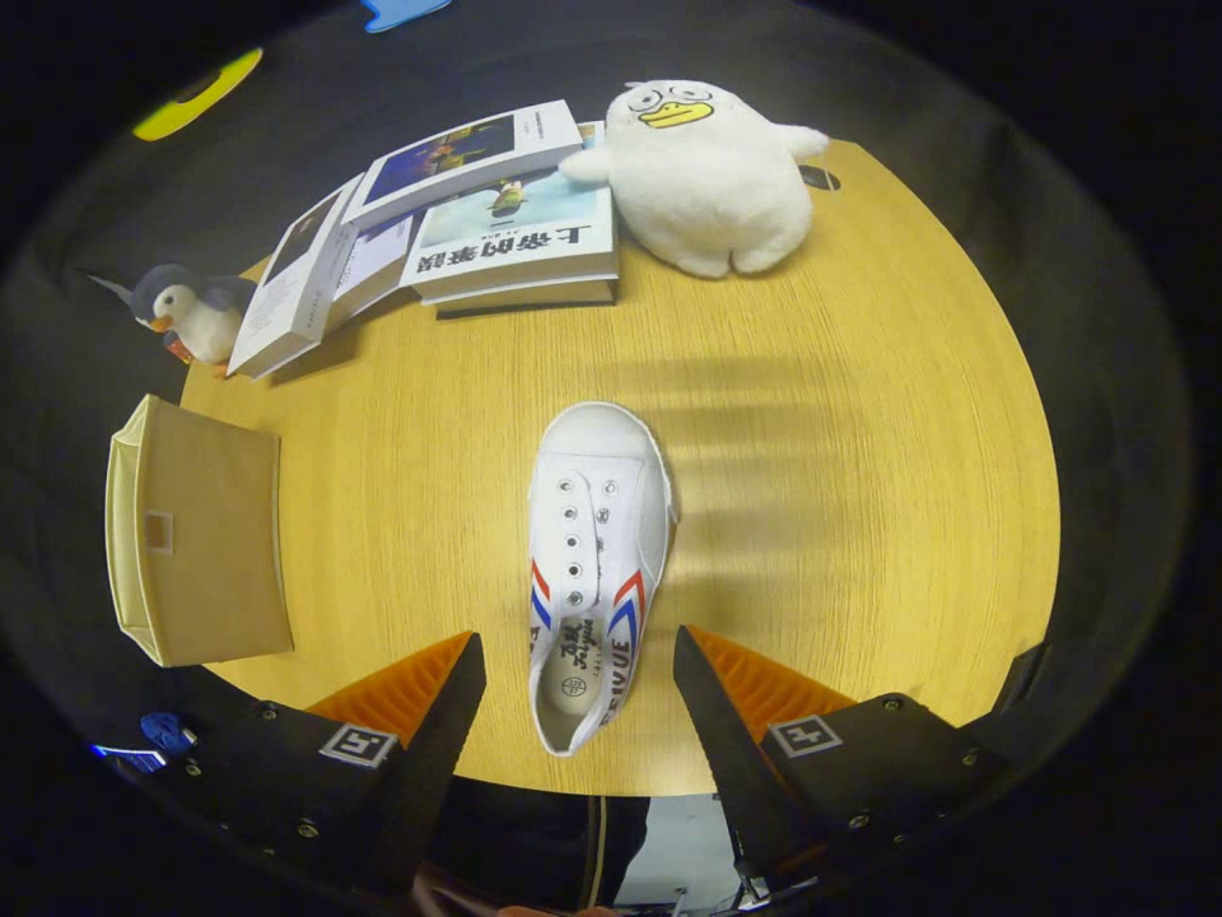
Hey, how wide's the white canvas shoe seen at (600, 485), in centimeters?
Around 7.5cm

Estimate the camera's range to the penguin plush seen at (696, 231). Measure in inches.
Around 9.1in

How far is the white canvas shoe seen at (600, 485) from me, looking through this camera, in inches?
Around 9.3in

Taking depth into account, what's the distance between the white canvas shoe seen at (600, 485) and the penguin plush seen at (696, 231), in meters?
Around 0.210m

